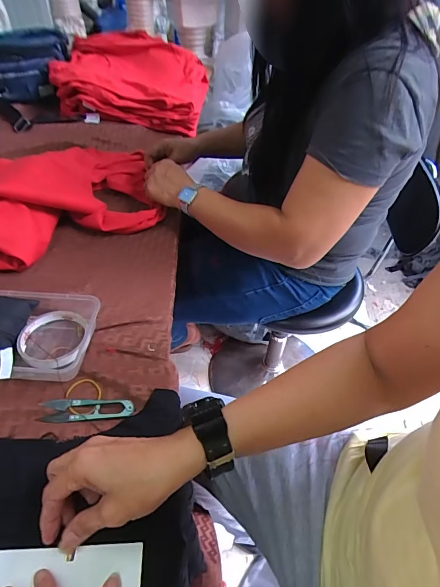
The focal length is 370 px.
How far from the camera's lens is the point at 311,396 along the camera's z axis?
0.34m

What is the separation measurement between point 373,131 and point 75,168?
20.58 inches

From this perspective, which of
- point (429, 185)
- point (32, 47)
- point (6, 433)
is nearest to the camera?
point (6, 433)

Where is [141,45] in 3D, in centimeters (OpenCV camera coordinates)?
(-24.0, -76.1, 113.0)

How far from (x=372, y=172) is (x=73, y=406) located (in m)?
0.48

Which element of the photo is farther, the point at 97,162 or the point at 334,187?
the point at 97,162

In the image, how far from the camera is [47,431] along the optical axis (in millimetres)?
394

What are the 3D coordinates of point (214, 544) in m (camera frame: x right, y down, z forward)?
(-0.011, 0.469, 0.687)

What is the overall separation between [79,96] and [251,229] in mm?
645

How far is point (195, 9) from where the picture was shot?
3.746ft

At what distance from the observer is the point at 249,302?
2.363ft

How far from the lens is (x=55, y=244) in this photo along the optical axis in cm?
62.2

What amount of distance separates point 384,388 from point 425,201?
490mm

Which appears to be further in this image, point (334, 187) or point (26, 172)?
point (26, 172)

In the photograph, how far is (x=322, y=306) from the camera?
2.562 feet

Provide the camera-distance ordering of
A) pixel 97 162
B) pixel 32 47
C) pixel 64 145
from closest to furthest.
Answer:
pixel 97 162
pixel 64 145
pixel 32 47

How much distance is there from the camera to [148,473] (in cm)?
29.5

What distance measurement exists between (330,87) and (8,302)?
1.680 feet

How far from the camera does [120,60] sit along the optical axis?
1.08 metres

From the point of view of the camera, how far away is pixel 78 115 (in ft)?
3.04

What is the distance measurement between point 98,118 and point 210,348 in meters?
0.76

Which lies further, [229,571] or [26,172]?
[229,571]

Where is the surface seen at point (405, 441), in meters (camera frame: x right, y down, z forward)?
(0.182, 0.146, 0.361)
